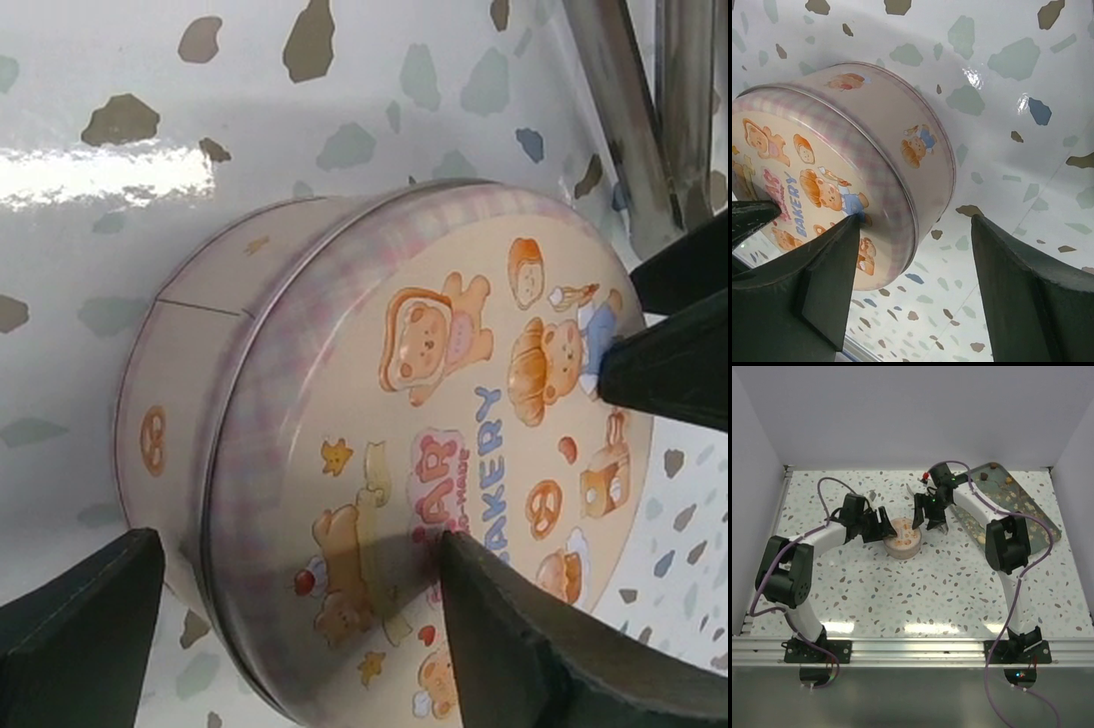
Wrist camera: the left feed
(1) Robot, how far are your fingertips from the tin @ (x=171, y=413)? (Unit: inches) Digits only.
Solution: 1.5
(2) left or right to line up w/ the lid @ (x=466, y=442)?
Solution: right
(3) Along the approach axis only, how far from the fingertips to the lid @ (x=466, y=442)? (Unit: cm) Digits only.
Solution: 1.4
